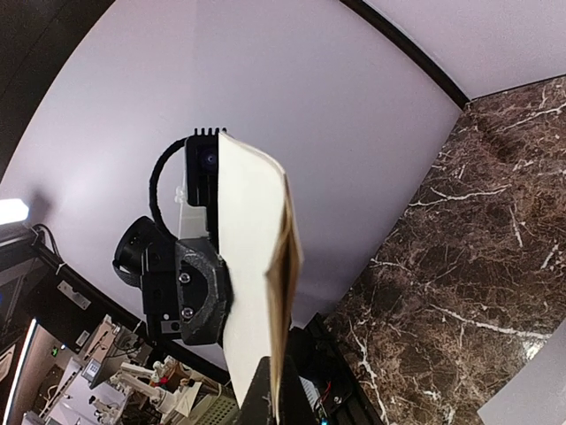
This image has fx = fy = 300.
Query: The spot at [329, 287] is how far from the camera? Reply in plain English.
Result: From the viewpoint of this photo, the spot at [329, 287] is 734 millimetres away.
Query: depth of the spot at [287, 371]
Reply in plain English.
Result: Measured from the camera, the spot at [287, 371] is 80 millimetres away.
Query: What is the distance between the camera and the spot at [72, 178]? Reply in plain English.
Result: Along the camera's viewing axis, the spot at [72, 178] is 635 millimetres out.
